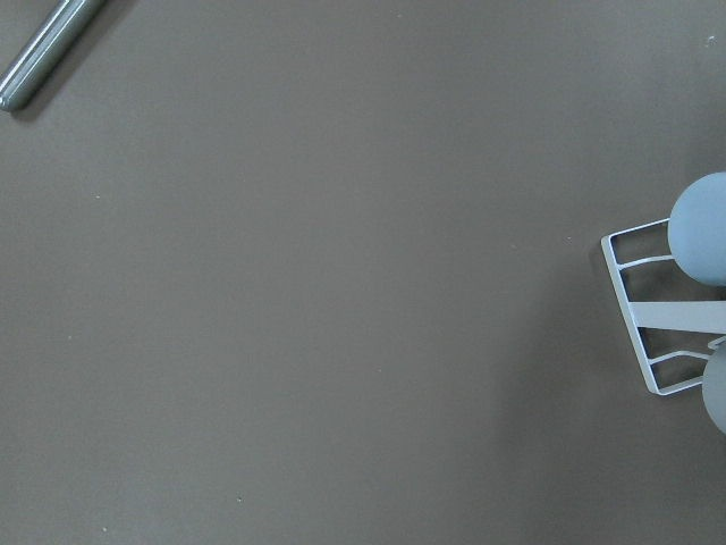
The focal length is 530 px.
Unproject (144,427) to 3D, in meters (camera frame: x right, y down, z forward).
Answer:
(-0.174, 0.121, 0.420)

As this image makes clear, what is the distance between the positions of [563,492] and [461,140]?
11.52 inches

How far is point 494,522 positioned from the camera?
0.413 meters

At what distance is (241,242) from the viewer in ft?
1.411

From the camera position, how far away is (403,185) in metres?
0.432

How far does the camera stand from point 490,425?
418mm

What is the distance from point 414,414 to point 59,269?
311mm

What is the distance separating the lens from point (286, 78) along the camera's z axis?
1.440 ft

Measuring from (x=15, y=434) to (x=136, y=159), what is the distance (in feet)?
0.792

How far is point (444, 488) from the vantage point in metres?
0.415

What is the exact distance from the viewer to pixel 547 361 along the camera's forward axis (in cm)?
42.2

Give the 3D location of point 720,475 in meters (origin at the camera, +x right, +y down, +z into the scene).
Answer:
(0.283, 0.158, 0.415)

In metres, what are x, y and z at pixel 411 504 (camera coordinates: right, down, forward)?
(0.037, 0.180, 0.415)

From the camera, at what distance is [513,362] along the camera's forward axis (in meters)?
0.422

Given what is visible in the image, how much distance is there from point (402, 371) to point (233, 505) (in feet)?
0.557

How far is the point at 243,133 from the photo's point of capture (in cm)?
43.6

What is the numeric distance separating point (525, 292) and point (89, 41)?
1.374 feet

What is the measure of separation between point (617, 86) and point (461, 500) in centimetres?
35.9
